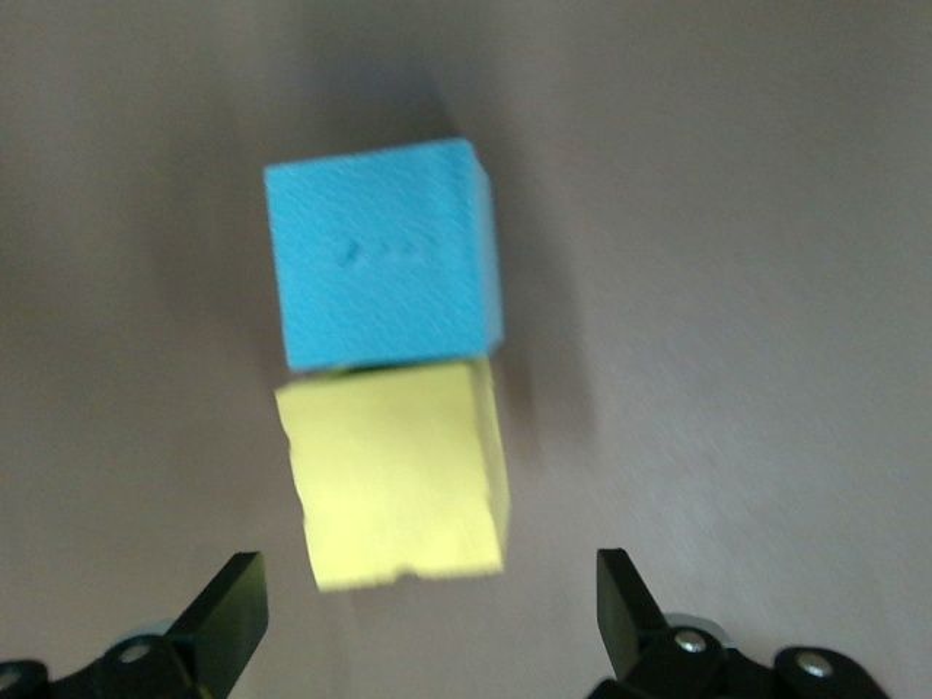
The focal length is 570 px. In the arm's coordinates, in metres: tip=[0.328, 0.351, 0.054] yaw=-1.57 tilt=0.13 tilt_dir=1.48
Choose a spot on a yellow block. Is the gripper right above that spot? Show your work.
Yellow block: at (398, 474)
Where the gripper would land: (433, 554)
Error right in the picture ~ -0.010 m
Error up in the picture ~ 0.024 m
Picture right, in the arm's axes = (cos(yaw), sin(yaw)) = (cos(-1.57), sin(-1.57)) = (0.001, -1.000)
Picture up, in the arm's axes = (-sin(yaw), cos(yaw)) = (1.000, 0.001)
Move = error right * picture right + error up * picture up = -0.010 * (0.001, -1.000) + 0.024 * (1.000, 0.001) = (0.024, 0.010) m
Goal = tip + move = (0.328, 0.351) + (0.024, 0.010) = (0.352, 0.361) m
Distance to move = sqrt(0.024**2 + 0.010**2) = 0.026 m
Lined up (within 0.02 m)? 0.026 >= 0.02, so no
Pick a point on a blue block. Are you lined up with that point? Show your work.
Blue block: at (382, 257)
Where the gripper would land: (433, 554)
Error right in the picture ~ -0.011 m
Error up in the picture ~ 0.086 m
Picture right, in the arm's axes = (cos(yaw), sin(yaw)) = (cos(-1.57), sin(-1.57)) = (0.001, -1.000)
Picture up, in the arm's axes = (-sin(yaw), cos(yaw)) = (1.000, 0.001)
Move = error right * picture right + error up * picture up = -0.011 * (0.001, -1.000) + 0.086 * (1.000, 0.001) = (0.086, 0.011) m
Goal = tip + move = (0.328, 0.351) + (0.086, 0.011) = (0.414, 0.362) m
Distance to move = sqrt(0.086**2 + 0.011**2) = 0.087 m
Lined up (within 0.02 m)? 0.087 >= 0.02, so no
